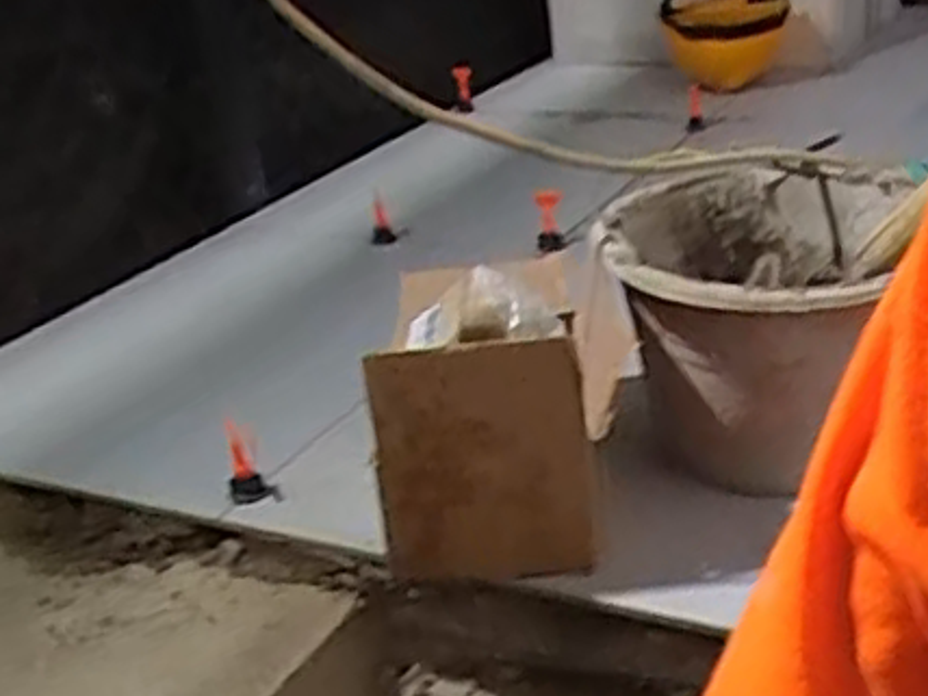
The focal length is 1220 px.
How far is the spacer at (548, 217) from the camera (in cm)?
149.7
